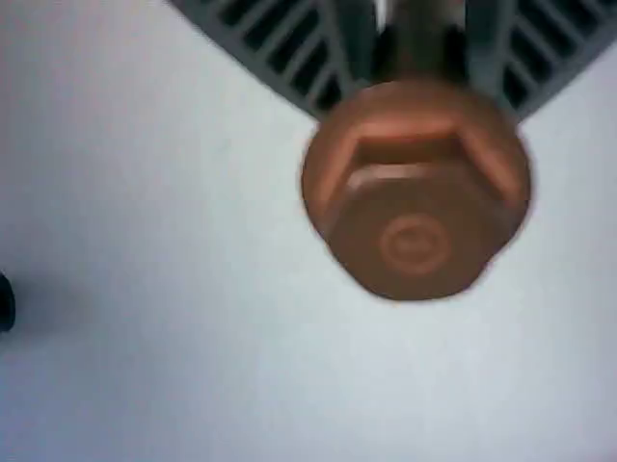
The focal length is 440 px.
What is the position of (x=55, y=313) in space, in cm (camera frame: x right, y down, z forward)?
(-16.4, 6.0, 29.9)

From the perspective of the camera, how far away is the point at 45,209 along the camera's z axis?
0.975 ft

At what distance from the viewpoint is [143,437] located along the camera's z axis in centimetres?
29.8

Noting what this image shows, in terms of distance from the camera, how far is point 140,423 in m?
0.30

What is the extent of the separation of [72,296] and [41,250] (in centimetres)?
3.8

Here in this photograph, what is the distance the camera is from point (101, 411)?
0.981 ft

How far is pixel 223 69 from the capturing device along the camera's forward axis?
291mm

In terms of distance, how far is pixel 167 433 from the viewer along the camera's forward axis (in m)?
0.30

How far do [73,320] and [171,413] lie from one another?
0.09 metres

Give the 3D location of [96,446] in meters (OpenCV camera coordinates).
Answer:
(-0.137, 0.151, 0.300)

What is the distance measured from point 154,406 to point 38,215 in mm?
152

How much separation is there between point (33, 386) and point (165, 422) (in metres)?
0.09

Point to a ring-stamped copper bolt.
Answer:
(416, 193)

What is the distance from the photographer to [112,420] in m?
0.30

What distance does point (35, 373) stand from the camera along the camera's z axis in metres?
0.30
